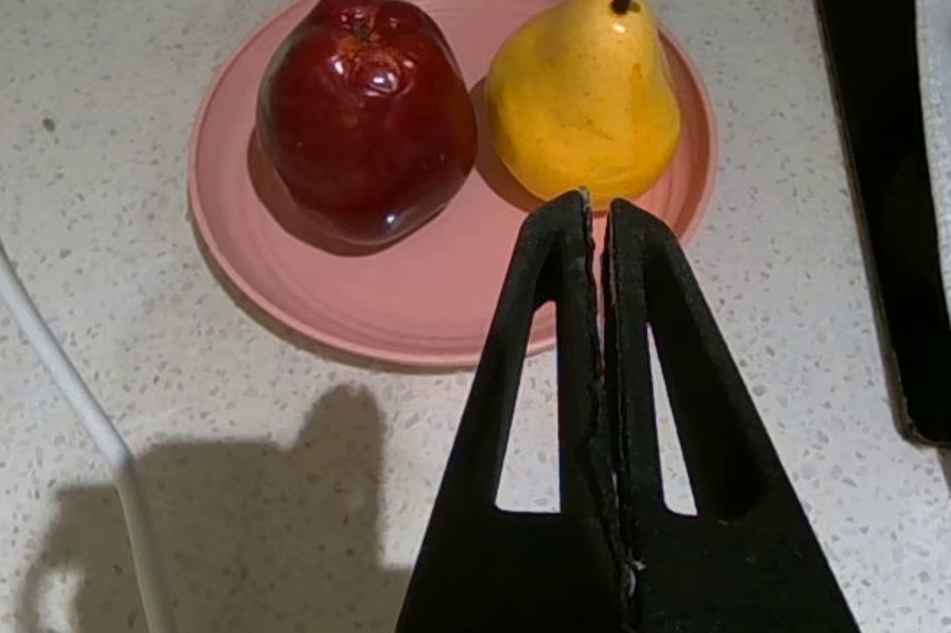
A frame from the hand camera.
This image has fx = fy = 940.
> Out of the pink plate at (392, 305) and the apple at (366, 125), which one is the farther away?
pink plate
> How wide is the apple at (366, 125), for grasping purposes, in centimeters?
7.0
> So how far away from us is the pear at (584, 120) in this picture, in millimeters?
324
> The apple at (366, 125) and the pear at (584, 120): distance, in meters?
0.075
